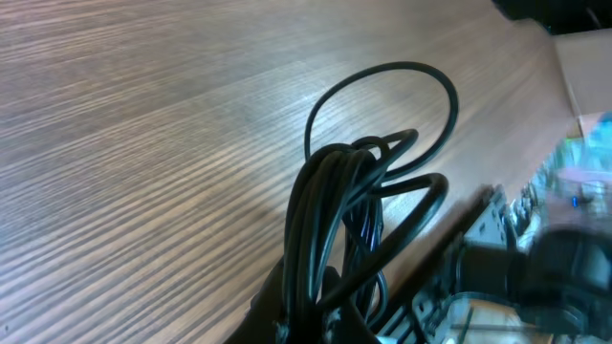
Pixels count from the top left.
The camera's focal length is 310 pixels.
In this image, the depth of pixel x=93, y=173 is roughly 8.0 inches.
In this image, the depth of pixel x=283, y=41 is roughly 11.3 inches.
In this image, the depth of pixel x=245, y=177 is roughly 10.2 inches.
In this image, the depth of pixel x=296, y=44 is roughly 11.6 inches.
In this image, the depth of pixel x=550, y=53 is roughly 24.1 inches.
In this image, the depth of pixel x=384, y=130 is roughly 13.8 inches.
